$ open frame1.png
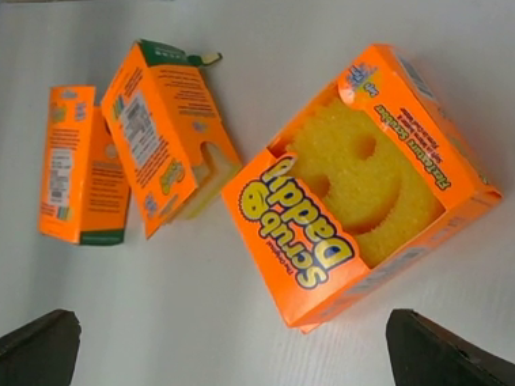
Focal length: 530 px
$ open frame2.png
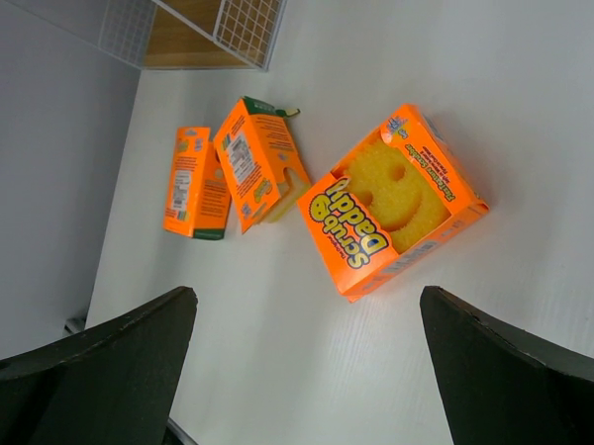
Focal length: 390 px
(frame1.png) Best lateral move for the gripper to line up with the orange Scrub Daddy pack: right.
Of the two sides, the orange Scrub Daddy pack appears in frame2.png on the right.
